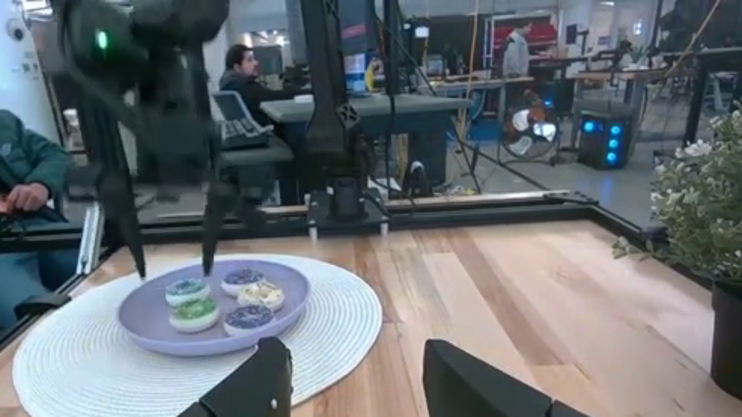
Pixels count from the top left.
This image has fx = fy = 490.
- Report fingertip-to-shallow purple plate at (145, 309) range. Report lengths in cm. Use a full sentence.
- The shallow purple plate at (145, 309) sits 44.0 centimeters from the gripper's fingertips.
